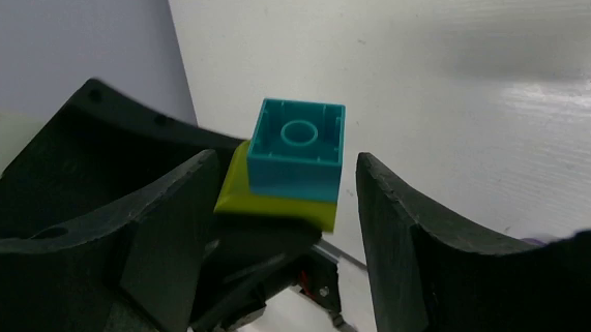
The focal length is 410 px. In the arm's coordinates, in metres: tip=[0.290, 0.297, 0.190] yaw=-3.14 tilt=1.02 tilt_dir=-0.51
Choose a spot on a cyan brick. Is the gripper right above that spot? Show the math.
Cyan brick: pixel (294, 147)
Spot straight below the gripper: (530, 71)
Error right in the picture ≈ 0.006 m, after correcting for the viewing angle (in raw pixels, the point is left of the landing spot)
Error up in the picture ≈ 0.008 m, after correcting for the viewing angle (in raw pixels, the point is below the landing spot)
Picture right, in the arm's axes = (cos(yaw), sin(yaw)) = (cos(-3.14), sin(-3.14)) = (-1.000, -0.002)
Picture up, in the arm's axes = (-sin(yaw), cos(yaw)) = (0.002, -1.000)
Move = error right × picture right + error up × picture up = 0.006 × (-1.000, -0.002) + 0.008 × (0.002, -1.000) = (-0.006, -0.008) m
Target = tip + move = (0.290, 0.297) + (-0.006, -0.008) = (0.284, 0.289) m
Distance to move = √((-0.006)² + (-0.008)²) = 0.010 m
Lined up (within 0.02 m)? 0.010 < 0.02, so yes
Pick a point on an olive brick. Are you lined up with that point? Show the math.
Olive brick: pixel (263, 198)
Spot straight below the gripper: (530, 71)
Error right in the picture ≈ 0.002 m
Error up in the picture ≈ -0.011 m
Picture right, in the arm's axes = (cos(yaw), sin(yaw)) = (cos(-3.14), sin(-3.14)) = (-1.000, -0.002)
Picture up, in the arm's axes = (-sin(yaw), cos(yaw)) = (0.002, -1.000)
Move = error right × picture right + error up × picture up = 0.002 × (-1.000, -0.002) + (-0.011) × (0.002, -1.000) = (-0.002, 0.011) m
Target = tip + move = (0.290, 0.297) + (-0.002, 0.011) = (0.288, 0.308) m
Distance to move = √((-0.002)² + 0.011²) = 0.011 m
Lined up (within 0.02 m)? 0.011 < 0.02, so yes
